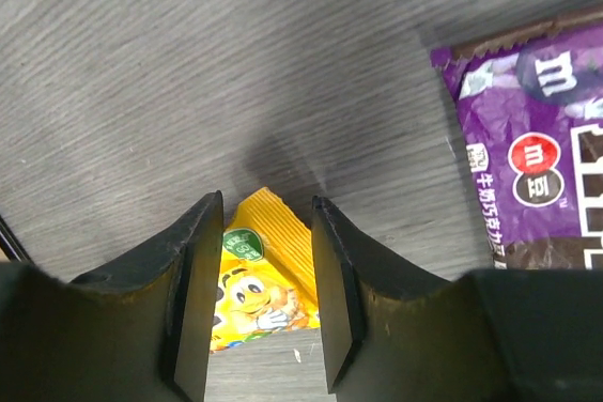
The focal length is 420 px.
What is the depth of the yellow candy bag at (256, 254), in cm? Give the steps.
Real size ≈ 5.5 cm
Edges: (251, 196), (265, 335)
Size in the image = √((265 − 251)² + (335 − 196)²) = 140 px
Distance from the camera = focal length × real size / size in the image = 420 × 5.5 / 140 = 16.5 cm
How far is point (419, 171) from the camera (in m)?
0.136
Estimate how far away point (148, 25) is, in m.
0.148
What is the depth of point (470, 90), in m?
0.106
